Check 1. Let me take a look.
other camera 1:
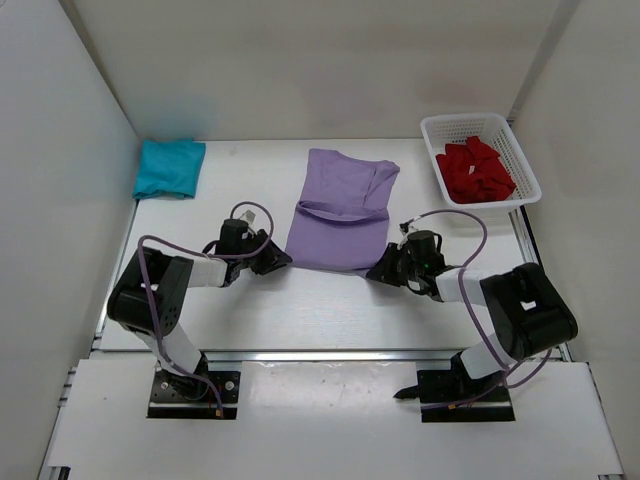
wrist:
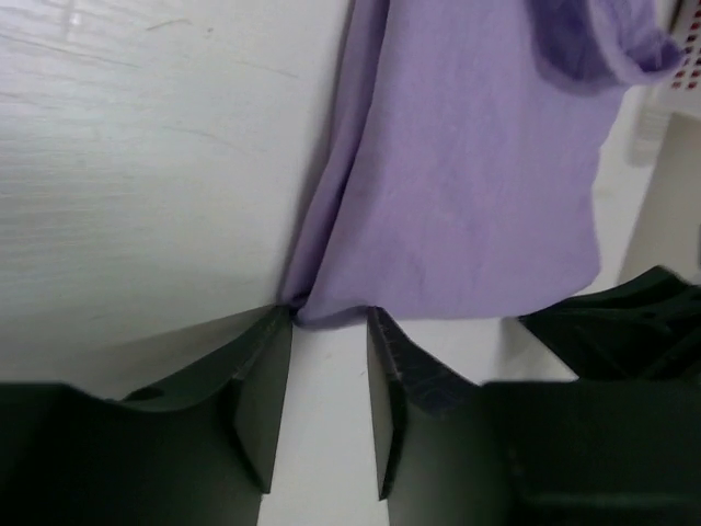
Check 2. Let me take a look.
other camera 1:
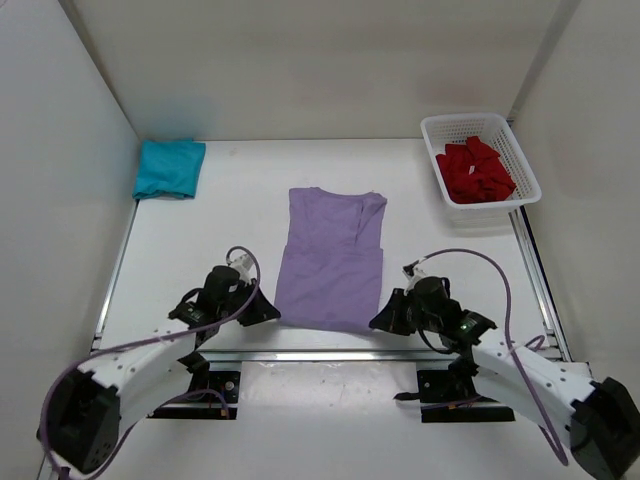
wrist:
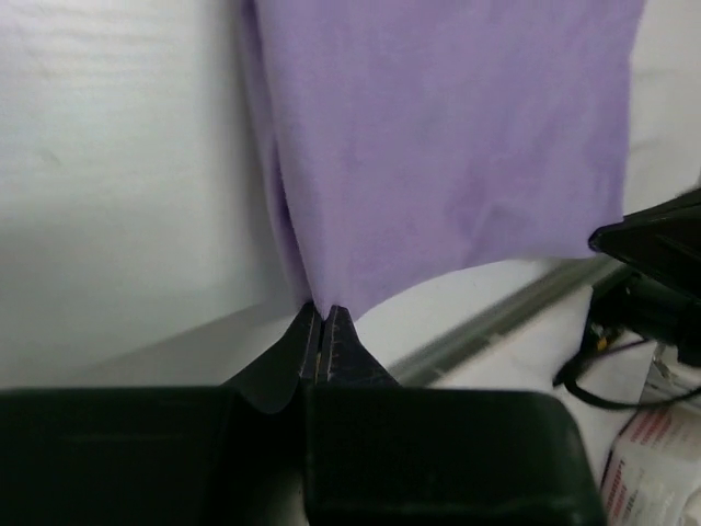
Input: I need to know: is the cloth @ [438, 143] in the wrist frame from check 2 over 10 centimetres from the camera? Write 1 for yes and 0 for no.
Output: 1
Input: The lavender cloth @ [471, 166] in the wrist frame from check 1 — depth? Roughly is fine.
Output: 19 centimetres
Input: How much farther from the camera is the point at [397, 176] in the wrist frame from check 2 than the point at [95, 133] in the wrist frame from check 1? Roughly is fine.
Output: 10 centimetres
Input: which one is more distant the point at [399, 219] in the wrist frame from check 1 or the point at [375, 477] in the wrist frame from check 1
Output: The point at [375, 477] in the wrist frame from check 1
